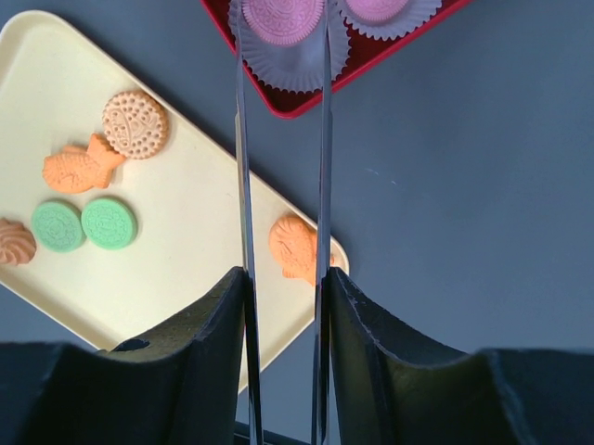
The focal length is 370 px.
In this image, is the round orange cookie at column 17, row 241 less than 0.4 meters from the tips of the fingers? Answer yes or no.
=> Yes.
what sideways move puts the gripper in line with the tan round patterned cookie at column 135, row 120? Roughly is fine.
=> 0.11 meters left, more or less.
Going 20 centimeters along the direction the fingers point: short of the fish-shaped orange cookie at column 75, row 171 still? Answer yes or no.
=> No.
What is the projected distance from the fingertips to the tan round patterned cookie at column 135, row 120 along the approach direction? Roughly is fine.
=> 0.14 meters from the fingertips.
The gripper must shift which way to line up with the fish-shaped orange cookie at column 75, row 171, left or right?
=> I'm going with left.
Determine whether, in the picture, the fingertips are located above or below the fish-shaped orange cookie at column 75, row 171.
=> The fingertips appear below the fish-shaped orange cookie at column 75, row 171 in the picture.
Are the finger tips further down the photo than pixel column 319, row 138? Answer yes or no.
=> Yes.
